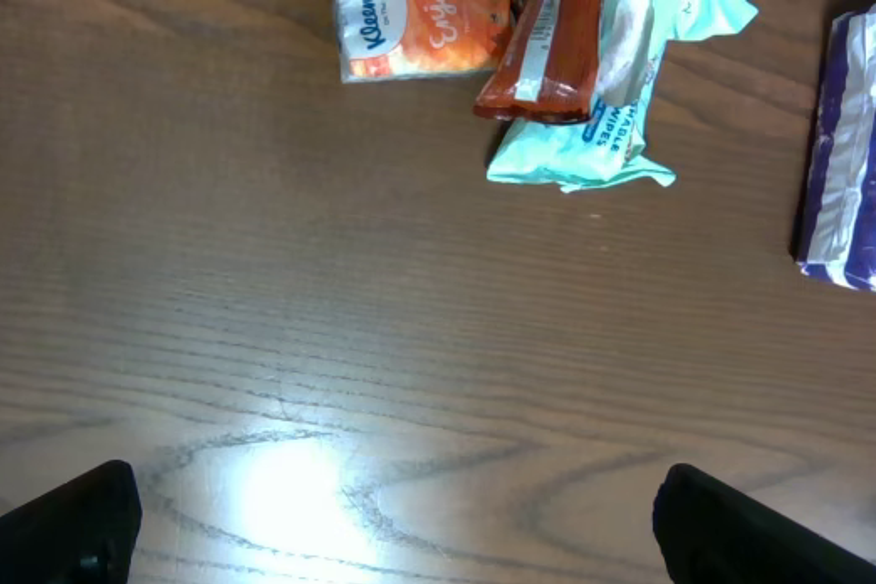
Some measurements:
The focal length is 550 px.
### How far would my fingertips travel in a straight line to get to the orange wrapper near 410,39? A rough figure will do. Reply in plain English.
Straight-line range from the fingertips to the orange wrapper near 410,39: 189 mm.

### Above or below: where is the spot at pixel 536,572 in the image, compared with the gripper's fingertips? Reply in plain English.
The spot at pixel 536,572 appears below the gripper's fingertips in the image.

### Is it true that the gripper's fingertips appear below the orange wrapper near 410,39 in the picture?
Yes.

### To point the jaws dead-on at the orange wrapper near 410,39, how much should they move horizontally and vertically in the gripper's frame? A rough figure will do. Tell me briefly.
It's 7 mm right and 71 mm up.

